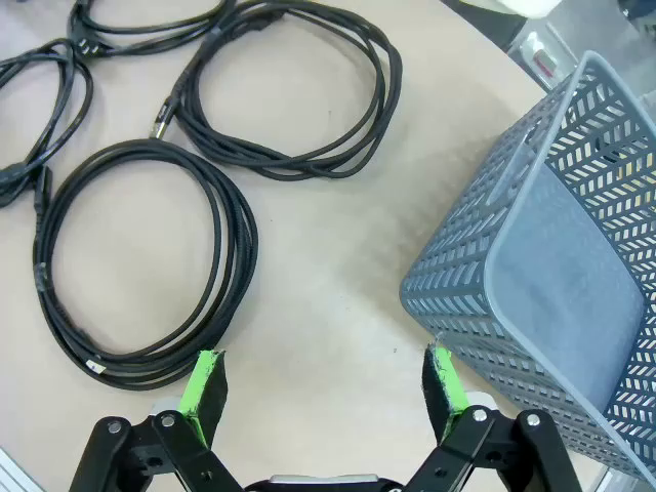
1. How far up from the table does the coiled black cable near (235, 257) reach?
The coiled black cable near (235, 257) stands 16 mm high.
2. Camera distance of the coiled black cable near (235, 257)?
Seen from the camera, the coiled black cable near (235, 257) lies at a depth of 244 mm.
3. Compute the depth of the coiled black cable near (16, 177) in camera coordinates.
Looking through the camera, the coiled black cable near (16, 177) is about 206 mm away.
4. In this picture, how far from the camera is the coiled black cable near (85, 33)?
From the look of it, the coiled black cable near (85, 33) is 223 mm from the camera.
